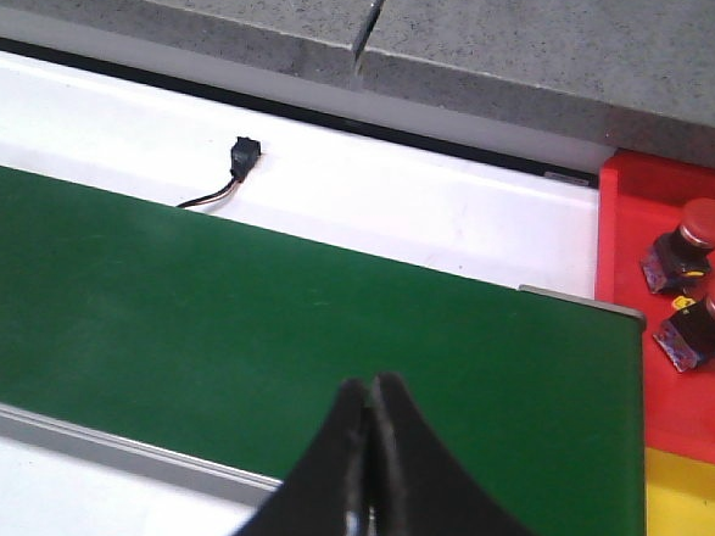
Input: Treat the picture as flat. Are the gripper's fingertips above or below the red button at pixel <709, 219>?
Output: below
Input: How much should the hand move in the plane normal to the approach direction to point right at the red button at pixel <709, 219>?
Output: right 22 centimeters, down 4 centimeters
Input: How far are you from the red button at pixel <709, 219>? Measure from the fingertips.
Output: 36 centimeters
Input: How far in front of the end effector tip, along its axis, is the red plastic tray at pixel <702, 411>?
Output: 23 centimeters
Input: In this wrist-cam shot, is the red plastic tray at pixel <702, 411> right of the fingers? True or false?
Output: true
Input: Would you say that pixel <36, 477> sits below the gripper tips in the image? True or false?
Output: true
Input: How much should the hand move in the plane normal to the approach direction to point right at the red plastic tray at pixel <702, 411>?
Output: right 22 centimeters, down 16 centimeters
